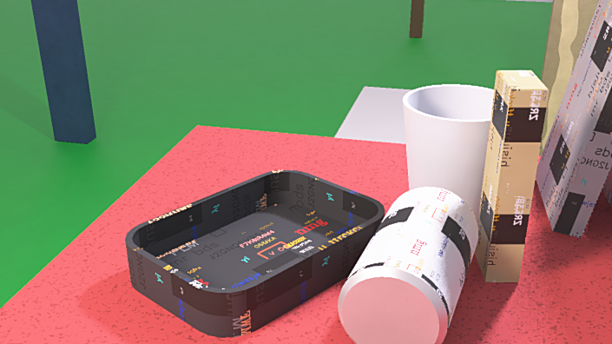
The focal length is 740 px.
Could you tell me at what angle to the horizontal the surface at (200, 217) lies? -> About 90°.
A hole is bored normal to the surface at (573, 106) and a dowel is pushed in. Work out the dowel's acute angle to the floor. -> About 11°.
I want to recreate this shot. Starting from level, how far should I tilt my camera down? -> About 24°.
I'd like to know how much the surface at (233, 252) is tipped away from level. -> About 0°.
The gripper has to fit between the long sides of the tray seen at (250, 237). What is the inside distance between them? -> About 111 millimeters.
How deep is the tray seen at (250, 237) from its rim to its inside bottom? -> About 29 millimeters.
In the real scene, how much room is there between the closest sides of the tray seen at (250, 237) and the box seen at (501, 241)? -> About 69 millimeters.
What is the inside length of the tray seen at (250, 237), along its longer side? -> About 165 millimeters.
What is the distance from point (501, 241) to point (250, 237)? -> About 189 millimeters.
